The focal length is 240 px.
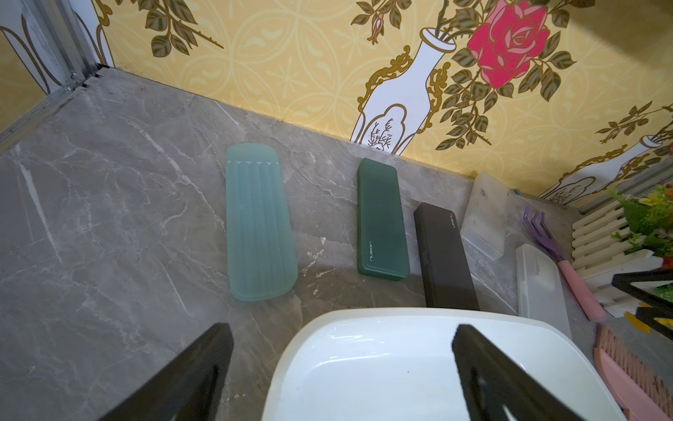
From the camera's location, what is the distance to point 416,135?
0.498 m

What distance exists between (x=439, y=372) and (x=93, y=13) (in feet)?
2.148

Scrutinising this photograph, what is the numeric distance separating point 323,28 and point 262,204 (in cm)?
26.5

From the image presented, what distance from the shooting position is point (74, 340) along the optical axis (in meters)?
0.197

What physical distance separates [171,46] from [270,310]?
1.343ft

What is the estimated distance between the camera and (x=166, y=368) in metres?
0.072

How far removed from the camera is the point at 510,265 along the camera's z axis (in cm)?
42.7

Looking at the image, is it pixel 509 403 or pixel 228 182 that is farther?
pixel 228 182

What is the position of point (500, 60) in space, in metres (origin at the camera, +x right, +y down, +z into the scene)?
(0.270, -0.224, 0.392)

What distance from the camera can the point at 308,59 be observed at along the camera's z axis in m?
0.388

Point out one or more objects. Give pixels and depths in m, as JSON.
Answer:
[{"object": "teal case", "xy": [257, 222], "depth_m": 0.312}]

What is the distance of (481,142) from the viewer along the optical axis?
1.684 feet

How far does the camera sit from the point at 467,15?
347 millimetres

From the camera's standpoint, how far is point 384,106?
17.78 inches

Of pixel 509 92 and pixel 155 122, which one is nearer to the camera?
pixel 155 122

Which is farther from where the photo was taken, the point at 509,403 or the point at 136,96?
the point at 136,96

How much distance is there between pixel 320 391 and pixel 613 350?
0.493 meters

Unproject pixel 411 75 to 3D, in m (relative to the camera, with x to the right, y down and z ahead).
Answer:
(0.126, -0.209, 0.410)
